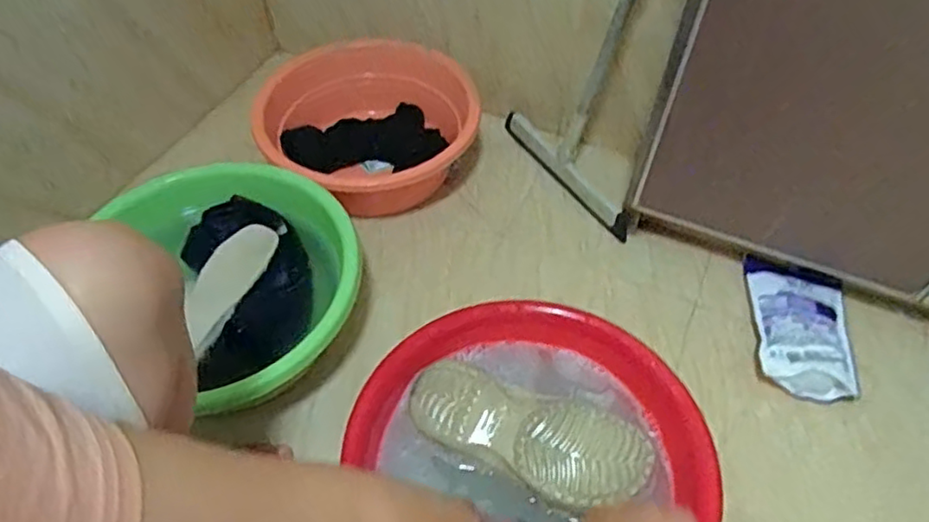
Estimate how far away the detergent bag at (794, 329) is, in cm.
86.4
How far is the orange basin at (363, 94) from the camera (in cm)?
106.5
